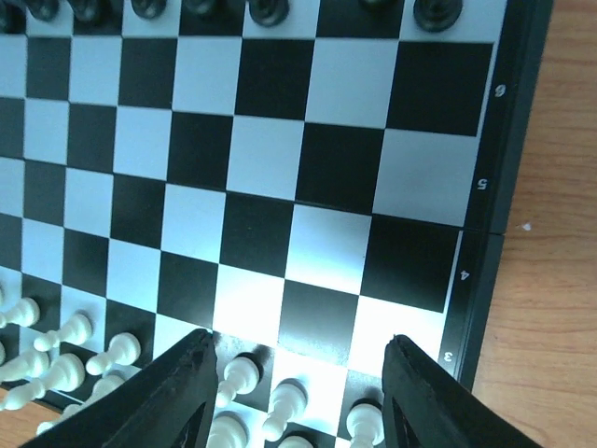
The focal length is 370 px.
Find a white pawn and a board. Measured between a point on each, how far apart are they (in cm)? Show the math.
White pawn: pixel (289, 400), depth ≈ 15.1 cm
Board: pixel (291, 189), depth ≈ 14.9 cm
Offset in the image plane ≈ 8.8 cm
Depth offset = 15.1 − 14.9 = 0.2 cm
Distance = √(offset in the image plane² + depth offset²) = √(8.8² + 0.2²) = 8.8 cm
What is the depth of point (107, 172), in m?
0.179
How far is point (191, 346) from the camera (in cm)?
7.8
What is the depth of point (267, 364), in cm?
16.0
